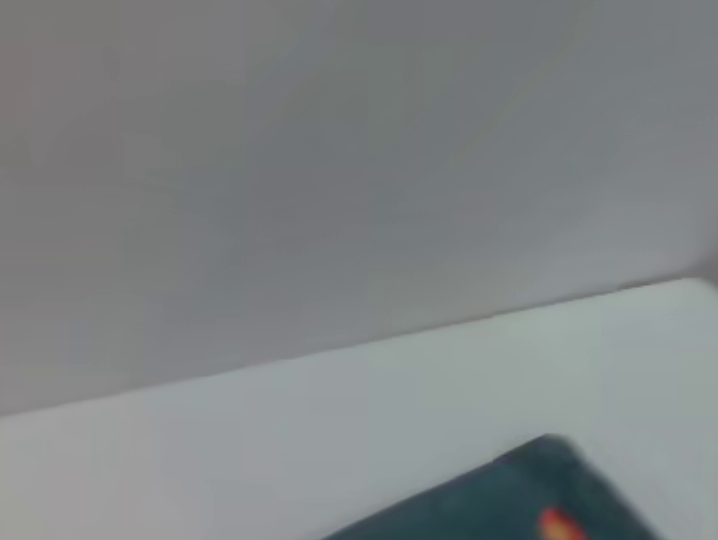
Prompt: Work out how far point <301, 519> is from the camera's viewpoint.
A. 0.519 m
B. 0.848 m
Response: A

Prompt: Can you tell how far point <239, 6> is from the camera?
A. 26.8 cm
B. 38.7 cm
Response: B

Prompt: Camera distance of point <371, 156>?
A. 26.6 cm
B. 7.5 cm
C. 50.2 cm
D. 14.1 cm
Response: C

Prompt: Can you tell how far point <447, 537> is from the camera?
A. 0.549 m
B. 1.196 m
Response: A

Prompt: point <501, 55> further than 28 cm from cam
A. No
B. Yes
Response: B

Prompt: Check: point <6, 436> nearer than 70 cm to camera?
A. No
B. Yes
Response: B

